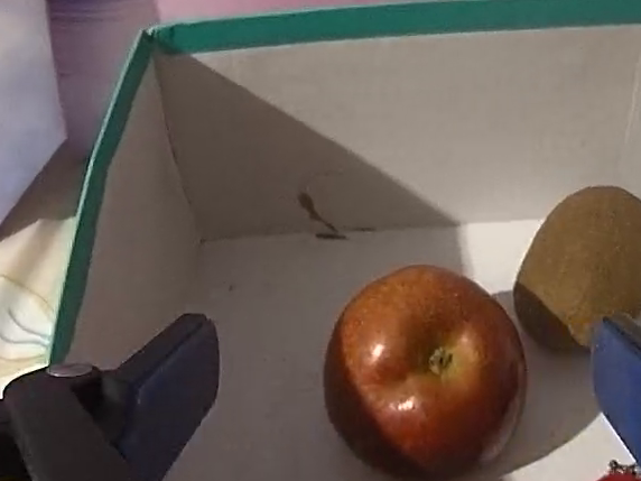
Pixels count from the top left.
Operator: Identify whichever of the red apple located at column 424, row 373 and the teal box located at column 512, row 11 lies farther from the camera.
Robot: teal box
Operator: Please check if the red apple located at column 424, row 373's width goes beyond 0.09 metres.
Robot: No.
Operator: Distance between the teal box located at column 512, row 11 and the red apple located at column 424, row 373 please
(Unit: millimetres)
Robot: 122
